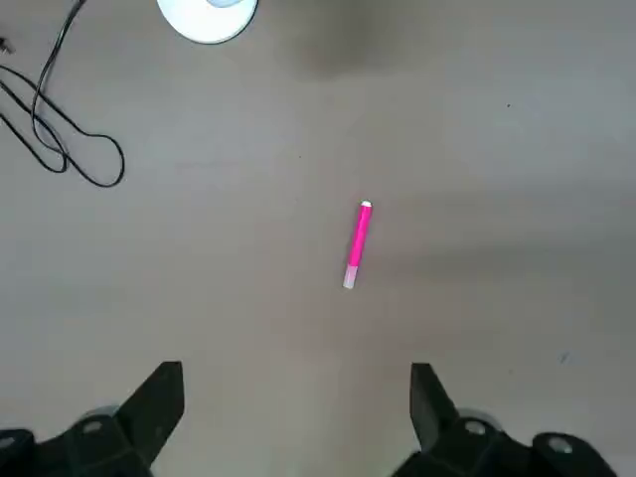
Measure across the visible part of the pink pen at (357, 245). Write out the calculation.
Physical size: about 13.3 cm
Opposite edges: (348, 288), (367, 201)
Apparent size = sqrt((367 - 348)^2 + (288 - 201)^2) = 89 px
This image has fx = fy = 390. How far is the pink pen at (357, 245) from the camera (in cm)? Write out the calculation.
Depth = focal length * physical size / apparent size = 390 * 13.3 / 89 = 58.3 cm
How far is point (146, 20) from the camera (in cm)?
53.1
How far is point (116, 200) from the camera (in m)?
0.58
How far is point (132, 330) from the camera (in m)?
0.62
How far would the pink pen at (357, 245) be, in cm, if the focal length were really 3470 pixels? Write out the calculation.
Depth = focal length * physical size / apparent size = 3470 * 13.3 / 89 = 518.6 cm
